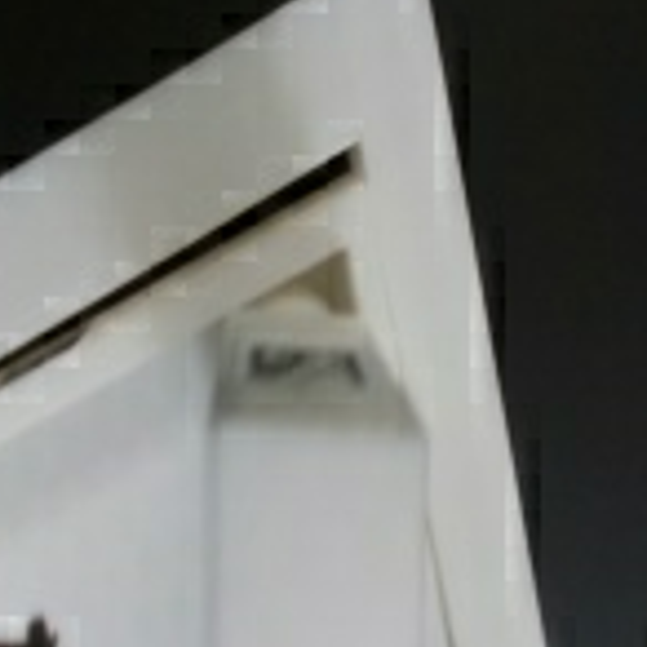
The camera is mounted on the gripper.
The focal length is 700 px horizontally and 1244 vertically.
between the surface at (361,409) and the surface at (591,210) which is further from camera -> the surface at (591,210)
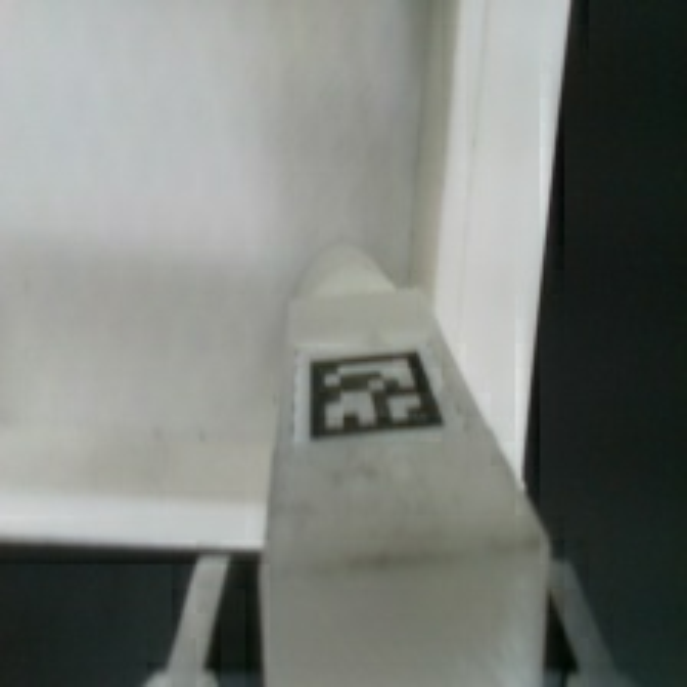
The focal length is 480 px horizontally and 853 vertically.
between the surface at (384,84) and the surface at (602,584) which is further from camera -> the surface at (602,584)
